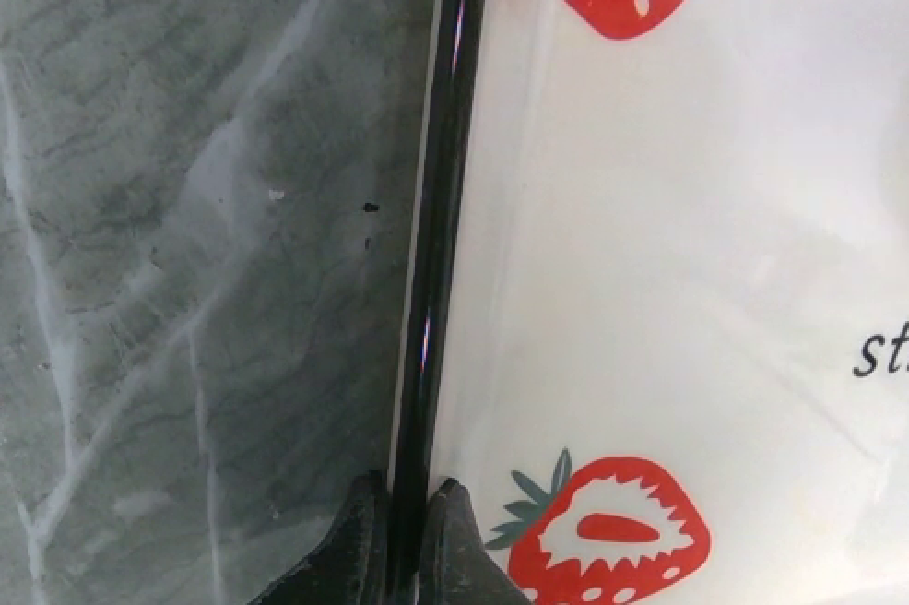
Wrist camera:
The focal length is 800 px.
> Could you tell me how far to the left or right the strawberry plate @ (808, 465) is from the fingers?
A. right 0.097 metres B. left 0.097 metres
A
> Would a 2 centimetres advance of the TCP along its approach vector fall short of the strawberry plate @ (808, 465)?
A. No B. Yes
B
